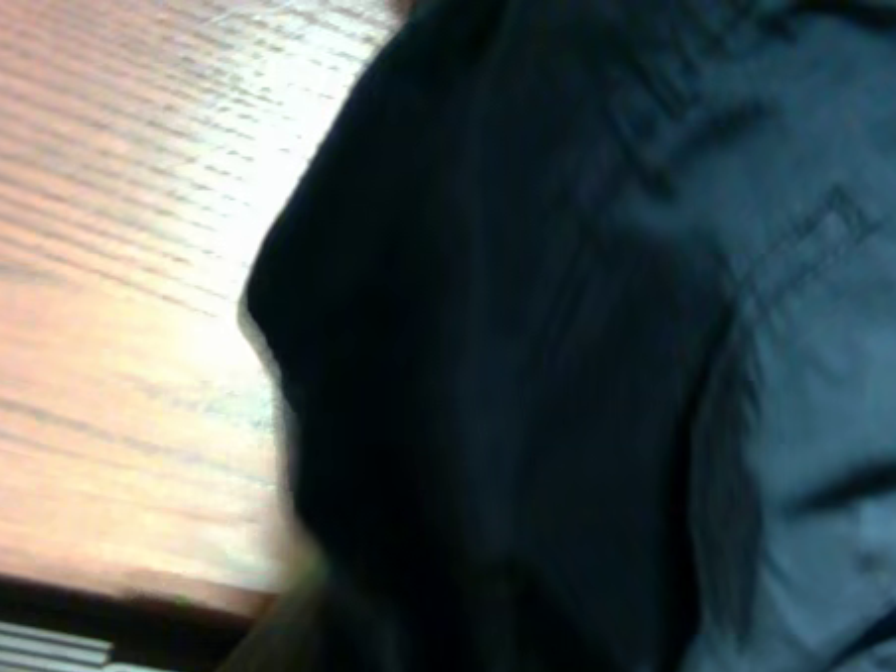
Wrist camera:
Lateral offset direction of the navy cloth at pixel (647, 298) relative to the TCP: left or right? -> right
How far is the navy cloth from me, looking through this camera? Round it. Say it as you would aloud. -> seven inches
